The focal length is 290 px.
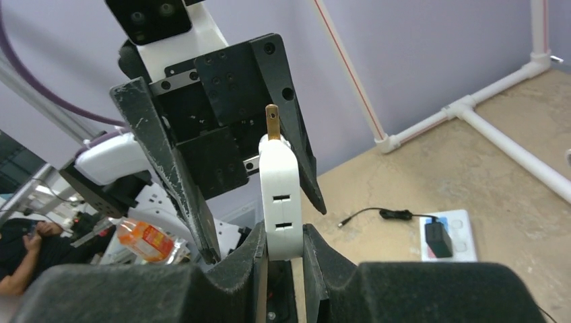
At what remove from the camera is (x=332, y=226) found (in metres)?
0.666

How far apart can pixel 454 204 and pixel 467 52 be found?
0.384 metres

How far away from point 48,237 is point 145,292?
2.797 meters

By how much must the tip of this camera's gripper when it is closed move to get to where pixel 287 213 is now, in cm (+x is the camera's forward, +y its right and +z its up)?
(-3.0, 0.1, 0.7)

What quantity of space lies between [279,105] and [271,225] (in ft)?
0.354

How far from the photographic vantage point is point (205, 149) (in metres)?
0.216

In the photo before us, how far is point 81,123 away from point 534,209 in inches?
36.49

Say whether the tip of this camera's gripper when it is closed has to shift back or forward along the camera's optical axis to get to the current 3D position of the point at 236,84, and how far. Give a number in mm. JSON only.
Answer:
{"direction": "forward", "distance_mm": 57}

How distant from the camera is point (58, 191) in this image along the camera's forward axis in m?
1.140

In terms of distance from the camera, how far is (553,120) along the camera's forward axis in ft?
1.821

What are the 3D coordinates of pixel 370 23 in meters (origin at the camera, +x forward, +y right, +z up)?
(0.629, 0.172, 0.309)

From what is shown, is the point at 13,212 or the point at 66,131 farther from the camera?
the point at 13,212

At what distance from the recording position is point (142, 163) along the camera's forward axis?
16.29 inches

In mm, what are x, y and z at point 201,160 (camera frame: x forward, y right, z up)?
(218, -67, 4)

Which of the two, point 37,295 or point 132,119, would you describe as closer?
point 37,295

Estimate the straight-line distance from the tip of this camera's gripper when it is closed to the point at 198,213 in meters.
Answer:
0.075

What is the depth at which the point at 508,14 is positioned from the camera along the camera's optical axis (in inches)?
25.27

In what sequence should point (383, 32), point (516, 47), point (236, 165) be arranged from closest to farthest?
point (236, 165) < point (383, 32) < point (516, 47)

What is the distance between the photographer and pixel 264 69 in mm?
199

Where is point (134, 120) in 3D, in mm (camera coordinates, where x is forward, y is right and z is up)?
(189, -102, 29)

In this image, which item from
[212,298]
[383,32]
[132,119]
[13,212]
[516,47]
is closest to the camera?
[212,298]

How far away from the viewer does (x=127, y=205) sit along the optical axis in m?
0.483

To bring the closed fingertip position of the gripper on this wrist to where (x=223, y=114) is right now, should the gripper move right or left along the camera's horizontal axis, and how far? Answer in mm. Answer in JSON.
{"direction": "left", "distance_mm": 46}

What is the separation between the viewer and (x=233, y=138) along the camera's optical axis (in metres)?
0.219

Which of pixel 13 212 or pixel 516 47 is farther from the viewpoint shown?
pixel 13 212

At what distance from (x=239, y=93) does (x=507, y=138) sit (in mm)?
570
